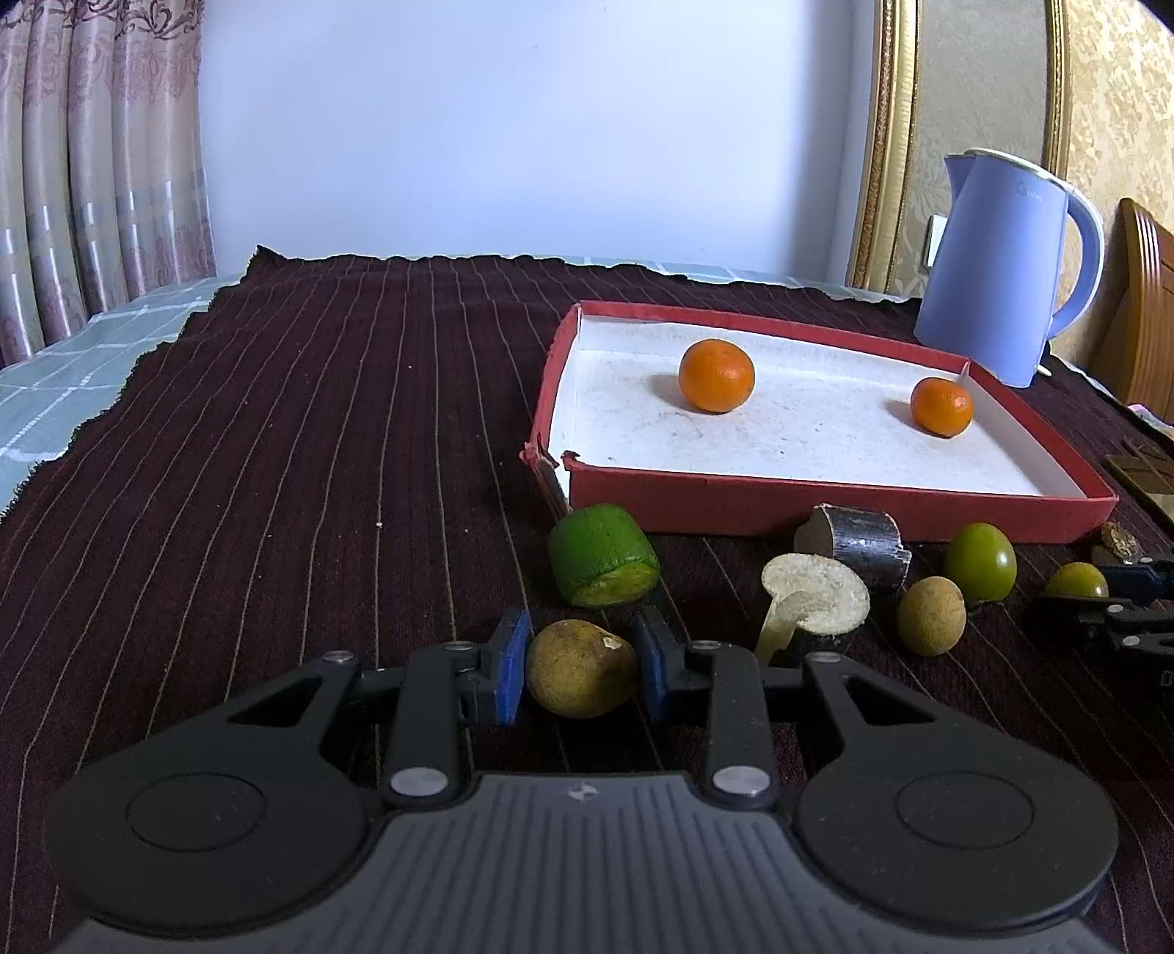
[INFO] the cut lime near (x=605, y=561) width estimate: 3.2 cm
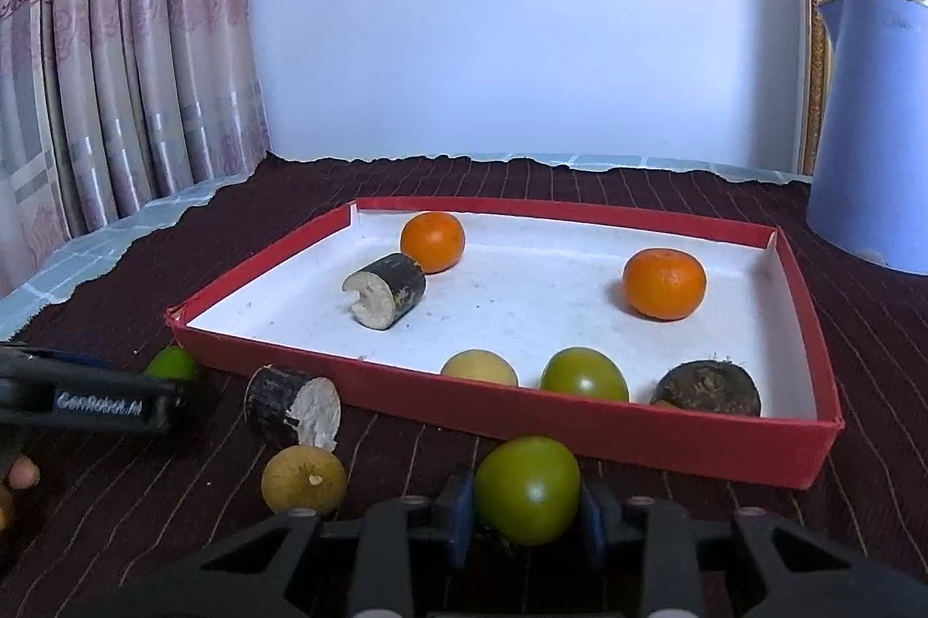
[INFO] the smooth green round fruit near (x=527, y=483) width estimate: 2.8 cm
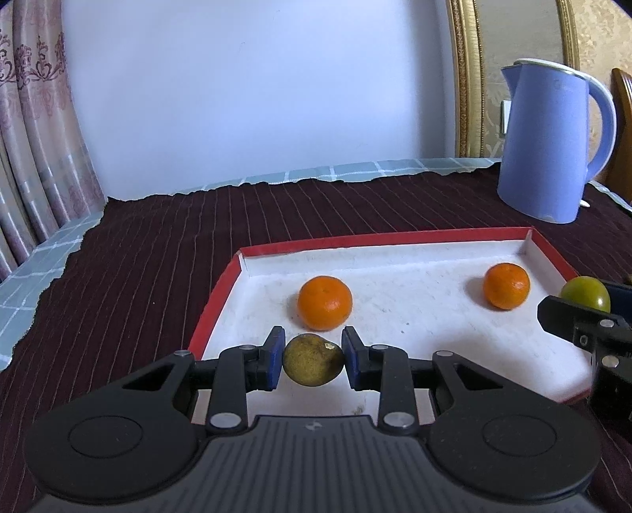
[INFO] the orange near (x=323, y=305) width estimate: 4.2 cm
